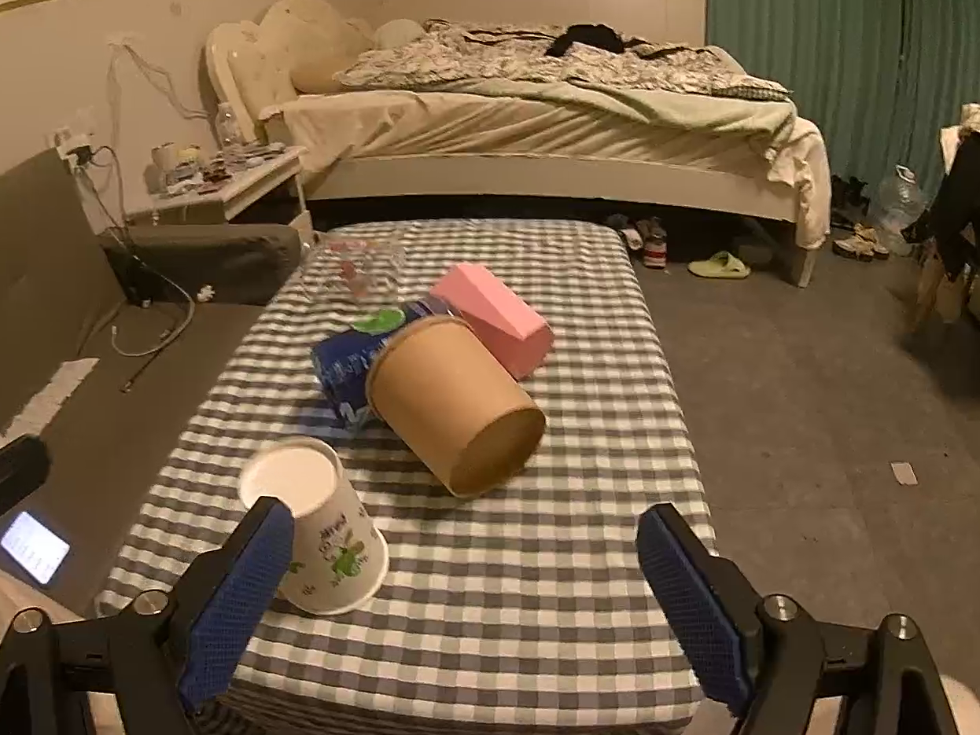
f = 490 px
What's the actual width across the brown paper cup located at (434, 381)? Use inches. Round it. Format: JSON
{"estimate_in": 3}
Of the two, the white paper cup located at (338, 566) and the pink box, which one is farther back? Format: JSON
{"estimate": "pink box"}
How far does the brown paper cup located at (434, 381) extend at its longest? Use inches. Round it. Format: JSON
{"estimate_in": 5}
